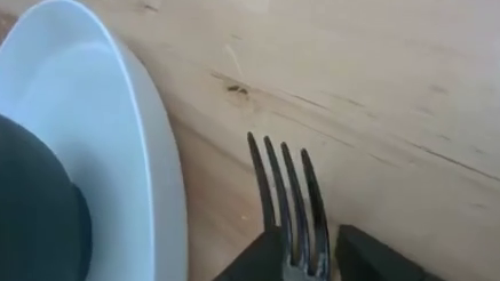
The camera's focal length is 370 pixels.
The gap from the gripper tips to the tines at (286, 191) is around 16 millimeters.
